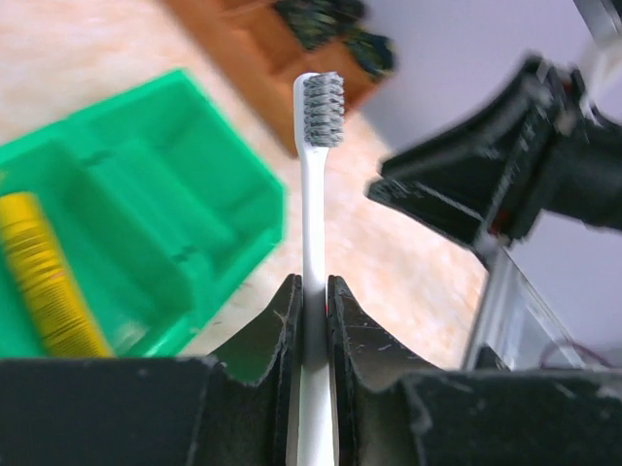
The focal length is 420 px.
I'm trying to figure out if the surface at (25, 56) or the surface at (446, 254) is closer to the camera. Which? Reply in plain English.
Pretty sure it's the surface at (25, 56).
Depth check: is the surface at (207, 65) in front of the surface at (108, 297) from the camera's point of view?
No.
When you look at this photo, can you tell me which of the two, the surface at (136, 77) or the surface at (512, 356), is positioned farther away from the camera that took it? Reply in plain English.
The surface at (512, 356), it's more distant.
Say how far the surface at (207, 65) is from the surface at (446, 254). Answer in centimetres. Reply in plain English.
roughly 43.3cm
What's the depth to the surface at (58, 215), in centimetres? Reply in plain English.
32.9cm, roughly.
